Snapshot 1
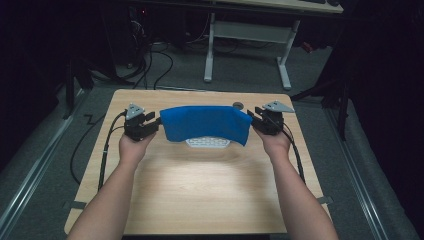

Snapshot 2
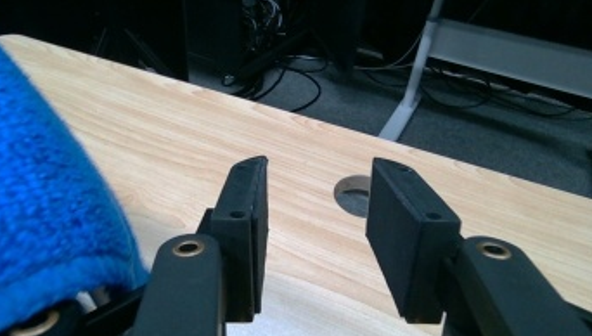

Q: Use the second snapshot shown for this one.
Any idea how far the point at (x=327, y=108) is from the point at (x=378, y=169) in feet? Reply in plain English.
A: Taking depth into account, the point at (x=327, y=108) and the point at (x=378, y=169) are 5.0 feet apart.
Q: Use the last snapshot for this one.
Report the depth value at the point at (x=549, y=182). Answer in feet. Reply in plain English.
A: Judging by eye, the point at (x=549, y=182) is 4.3 feet from the camera.
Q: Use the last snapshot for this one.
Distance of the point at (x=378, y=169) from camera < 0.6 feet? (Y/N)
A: Y
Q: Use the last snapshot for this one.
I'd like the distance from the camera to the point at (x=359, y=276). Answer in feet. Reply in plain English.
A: The point at (x=359, y=276) appears at a camera distance of 0.8 feet.
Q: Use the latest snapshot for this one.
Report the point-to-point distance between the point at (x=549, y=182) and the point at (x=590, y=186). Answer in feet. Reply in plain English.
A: The estimated distance from the point at (x=590, y=186) to the point at (x=549, y=182) is 0.5 feet.
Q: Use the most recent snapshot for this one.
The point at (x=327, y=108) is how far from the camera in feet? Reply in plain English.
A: From where the picture was taken, the point at (x=327, y=108) is about 5.2 feet away.
